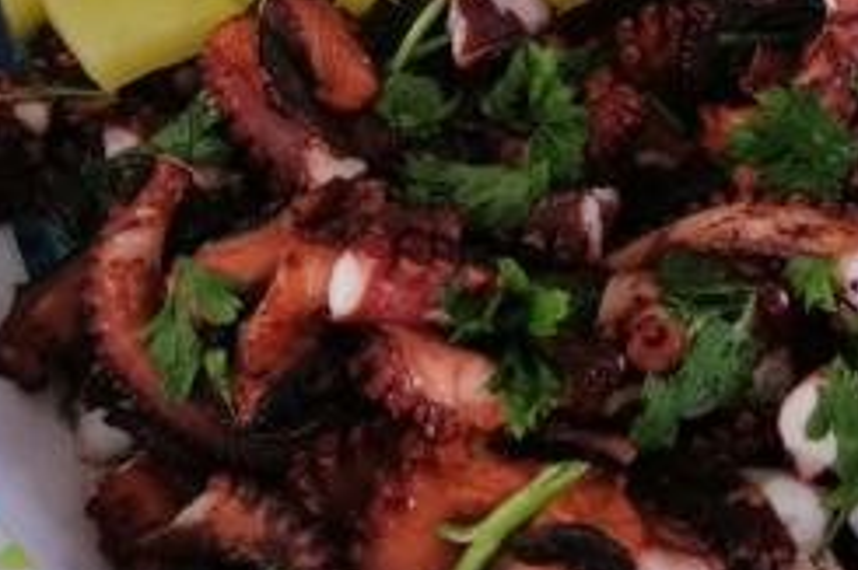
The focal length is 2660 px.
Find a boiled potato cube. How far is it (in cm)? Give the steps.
Location: (131, 15)
Opposite edges: (47, 12), (232, 15)
Size in the image = √((232 − 47)² + (15 − 12)²) = 185 px
Physical size ≈ 3.8 cm
Depth = focal length × physical size ÷ size in the image = 2660 × 3.8 ÷ 185 = 54.6 cm
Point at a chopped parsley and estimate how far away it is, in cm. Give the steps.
Location: (793, 145)
Opposite edges: (747, 120), (845, 176)
Size in the image = √((845 − 747)² + (176 − 120)²) = 113 px
Physical size ≈ 2.1 cm
Depth = focal length × physical size ÷ size in the image = 2660 × 2.1 ÷ 113 = 49.4 cm
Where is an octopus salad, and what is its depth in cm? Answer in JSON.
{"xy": [674, 351], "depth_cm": 46.8}
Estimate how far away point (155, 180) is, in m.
0.496
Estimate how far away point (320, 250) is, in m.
0.470
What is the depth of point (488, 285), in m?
0.466
